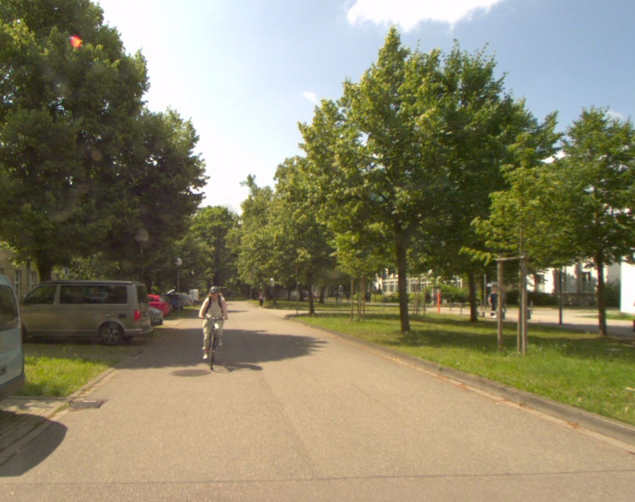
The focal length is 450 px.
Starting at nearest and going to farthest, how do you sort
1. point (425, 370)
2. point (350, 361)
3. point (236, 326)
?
1. point (425, 370)
2. point (350, 361)
3. point (236, 326)

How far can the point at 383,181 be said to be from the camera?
40.9ft

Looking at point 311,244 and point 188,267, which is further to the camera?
point 188,267

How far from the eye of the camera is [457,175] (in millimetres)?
13533

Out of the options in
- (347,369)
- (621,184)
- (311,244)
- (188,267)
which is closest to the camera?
(347,369)

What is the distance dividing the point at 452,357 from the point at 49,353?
10210 millimetres

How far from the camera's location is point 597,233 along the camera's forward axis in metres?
16.0

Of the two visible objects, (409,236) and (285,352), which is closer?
(285,352)

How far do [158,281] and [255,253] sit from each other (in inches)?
502

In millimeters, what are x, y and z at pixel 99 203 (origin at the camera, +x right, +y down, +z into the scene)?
(-7355, -1625, 13885)

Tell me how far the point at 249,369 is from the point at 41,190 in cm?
960

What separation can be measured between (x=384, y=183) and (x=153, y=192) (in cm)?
781

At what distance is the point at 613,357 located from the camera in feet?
37.6

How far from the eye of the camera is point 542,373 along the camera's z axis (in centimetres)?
812

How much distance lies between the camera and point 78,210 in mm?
12882

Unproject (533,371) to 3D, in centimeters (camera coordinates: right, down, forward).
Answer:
(343, 206, 827)

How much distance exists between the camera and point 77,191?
13899 millimetres

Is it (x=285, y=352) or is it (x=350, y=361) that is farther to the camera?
(x=285, y=352)

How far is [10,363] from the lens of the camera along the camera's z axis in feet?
15.3

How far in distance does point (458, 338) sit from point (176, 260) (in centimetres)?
2148

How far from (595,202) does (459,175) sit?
377 centimetres

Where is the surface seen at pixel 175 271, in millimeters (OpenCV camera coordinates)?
(-11072, 1466, 32513)

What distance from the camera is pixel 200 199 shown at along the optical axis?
54.8ft
